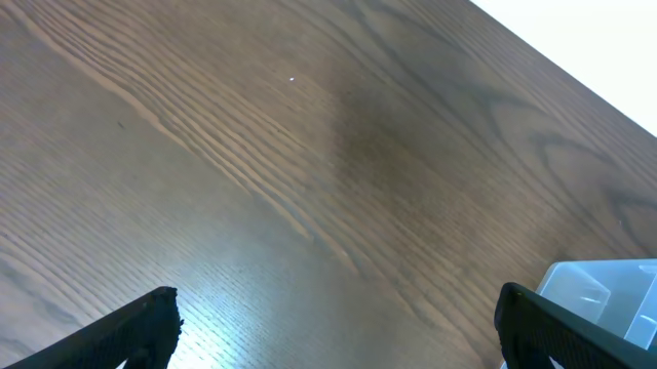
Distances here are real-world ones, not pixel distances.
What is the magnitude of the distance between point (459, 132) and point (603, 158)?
185mm

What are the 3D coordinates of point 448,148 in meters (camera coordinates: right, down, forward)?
(0.134, -0.042, 0.380)

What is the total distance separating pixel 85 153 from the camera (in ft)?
1.101

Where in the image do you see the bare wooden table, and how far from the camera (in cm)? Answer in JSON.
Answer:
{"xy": [307, 154], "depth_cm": 36.1}

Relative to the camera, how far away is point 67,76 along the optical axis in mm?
345

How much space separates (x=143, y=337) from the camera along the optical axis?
7.8 centimetres

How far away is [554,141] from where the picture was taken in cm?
39.7

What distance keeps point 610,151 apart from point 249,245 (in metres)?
0.441

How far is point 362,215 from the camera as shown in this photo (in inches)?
14.08

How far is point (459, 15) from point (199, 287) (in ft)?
1.413

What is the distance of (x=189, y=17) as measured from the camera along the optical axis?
37.0 centimetres

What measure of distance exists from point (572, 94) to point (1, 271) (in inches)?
25.46

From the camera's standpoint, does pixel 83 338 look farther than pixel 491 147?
No

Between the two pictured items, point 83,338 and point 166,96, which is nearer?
point 83,338

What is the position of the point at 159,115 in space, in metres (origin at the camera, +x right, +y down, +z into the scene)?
(-0.181, -0.074, 0.350)

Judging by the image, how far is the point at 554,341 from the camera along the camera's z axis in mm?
71

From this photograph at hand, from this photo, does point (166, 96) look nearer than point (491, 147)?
Yes

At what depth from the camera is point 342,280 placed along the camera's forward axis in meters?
0.345
